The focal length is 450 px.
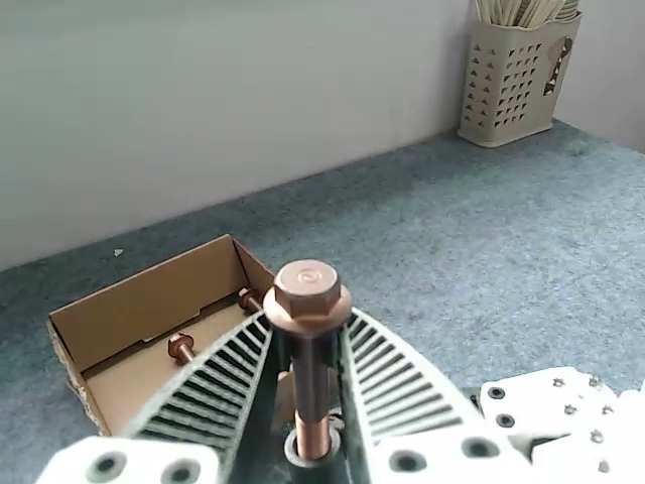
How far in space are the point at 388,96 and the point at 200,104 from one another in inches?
9.97

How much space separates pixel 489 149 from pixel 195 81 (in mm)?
408

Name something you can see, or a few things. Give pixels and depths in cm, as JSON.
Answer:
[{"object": "copper bolt", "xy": [307, 343], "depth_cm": 11.6}, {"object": "perforated beige holder", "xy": [511, 76], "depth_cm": 58.6}]

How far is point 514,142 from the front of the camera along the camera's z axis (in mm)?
658

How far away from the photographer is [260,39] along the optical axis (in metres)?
0.475

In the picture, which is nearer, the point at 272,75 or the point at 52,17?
the point at 52,17

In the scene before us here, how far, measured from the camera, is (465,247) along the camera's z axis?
46.6cm

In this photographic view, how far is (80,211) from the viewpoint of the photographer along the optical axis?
46.5 centimetres

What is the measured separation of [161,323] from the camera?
37.2 cm

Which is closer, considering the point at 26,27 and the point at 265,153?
the point at 26,27

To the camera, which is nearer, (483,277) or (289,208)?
(483,277)

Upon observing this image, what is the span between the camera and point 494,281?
424 mm

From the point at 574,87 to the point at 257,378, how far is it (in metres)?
0.864

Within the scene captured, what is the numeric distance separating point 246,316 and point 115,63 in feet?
0.850

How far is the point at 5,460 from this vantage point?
0.970 ft

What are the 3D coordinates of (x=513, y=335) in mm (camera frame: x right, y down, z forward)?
(157, 77, 372)

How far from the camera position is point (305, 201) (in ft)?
1.777

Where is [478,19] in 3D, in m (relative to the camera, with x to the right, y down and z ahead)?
(0.202, -0.285, 0.588)
